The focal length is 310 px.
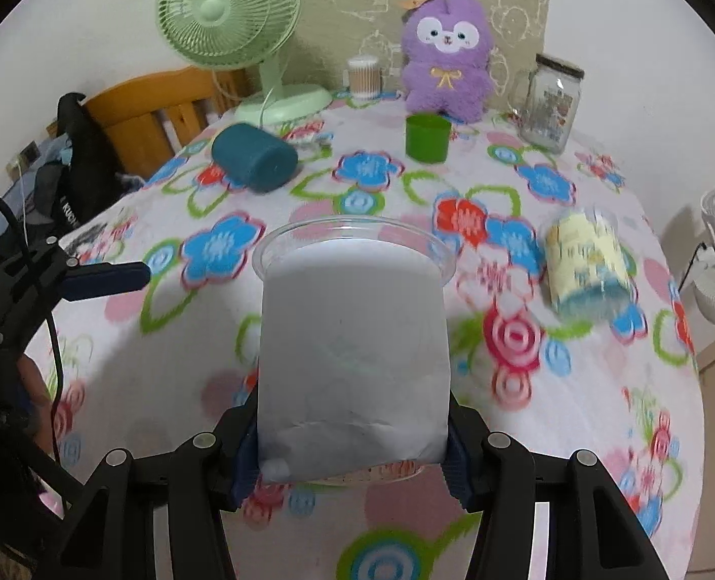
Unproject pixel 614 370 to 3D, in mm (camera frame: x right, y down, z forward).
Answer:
(200, 60, 174)

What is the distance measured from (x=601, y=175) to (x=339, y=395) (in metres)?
0.50

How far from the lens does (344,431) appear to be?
0.226 ft

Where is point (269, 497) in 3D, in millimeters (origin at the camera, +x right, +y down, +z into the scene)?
(-51, 120, 146)

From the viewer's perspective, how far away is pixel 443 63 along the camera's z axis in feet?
1.15

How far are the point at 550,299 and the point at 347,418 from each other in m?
0.22

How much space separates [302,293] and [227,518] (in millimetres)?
157

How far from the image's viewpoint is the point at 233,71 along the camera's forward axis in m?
0.47

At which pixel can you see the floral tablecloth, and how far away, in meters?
[581, 411], 0.161 meters

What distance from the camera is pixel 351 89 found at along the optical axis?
478mm

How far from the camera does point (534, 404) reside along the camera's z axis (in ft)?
0.56

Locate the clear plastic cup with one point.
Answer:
(353, 340)

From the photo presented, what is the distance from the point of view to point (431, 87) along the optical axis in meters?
0.38

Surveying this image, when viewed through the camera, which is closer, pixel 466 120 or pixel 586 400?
pixel 586 400

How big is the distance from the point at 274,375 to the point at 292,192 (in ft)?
0.86

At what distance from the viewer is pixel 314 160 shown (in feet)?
1.14

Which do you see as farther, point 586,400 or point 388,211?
point 388,211

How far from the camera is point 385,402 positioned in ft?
0.23
